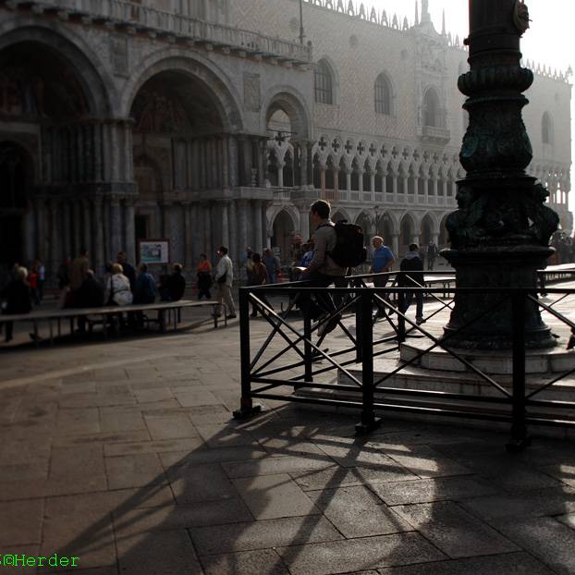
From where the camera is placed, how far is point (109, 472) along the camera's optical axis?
4.78m

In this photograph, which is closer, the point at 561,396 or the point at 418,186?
the point at 561,396

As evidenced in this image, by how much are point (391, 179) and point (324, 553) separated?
43406mm

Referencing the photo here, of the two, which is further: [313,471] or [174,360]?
[174,360]

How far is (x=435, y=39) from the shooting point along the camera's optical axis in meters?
49.6

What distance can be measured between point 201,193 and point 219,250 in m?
11.6

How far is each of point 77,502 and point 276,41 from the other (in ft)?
86.8

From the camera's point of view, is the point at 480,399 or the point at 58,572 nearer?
the point at 58,572

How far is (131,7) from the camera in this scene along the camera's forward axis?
935 inches

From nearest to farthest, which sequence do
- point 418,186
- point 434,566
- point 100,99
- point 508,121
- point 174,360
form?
point 434,566
point 508,121
point 174,360
point 100,99
point 418,186

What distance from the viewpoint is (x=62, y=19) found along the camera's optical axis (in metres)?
21.8

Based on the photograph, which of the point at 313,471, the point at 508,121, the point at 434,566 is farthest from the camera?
the point at 508,121

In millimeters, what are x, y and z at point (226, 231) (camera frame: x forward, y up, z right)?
(27156, 1944, -2131)

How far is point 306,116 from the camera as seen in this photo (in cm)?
3001

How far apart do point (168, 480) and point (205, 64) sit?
23.0 metres

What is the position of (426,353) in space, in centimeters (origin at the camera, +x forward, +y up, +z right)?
(614, -52, 110)

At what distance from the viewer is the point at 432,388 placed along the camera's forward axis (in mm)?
5875

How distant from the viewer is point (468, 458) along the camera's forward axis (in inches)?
187

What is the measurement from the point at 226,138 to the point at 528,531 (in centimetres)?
2440

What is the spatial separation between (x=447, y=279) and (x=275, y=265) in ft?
35.0

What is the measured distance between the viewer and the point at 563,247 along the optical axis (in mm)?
38020

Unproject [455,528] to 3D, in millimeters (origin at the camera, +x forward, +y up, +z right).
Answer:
(3635, -1130, 788)

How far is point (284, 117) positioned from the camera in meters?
37.4
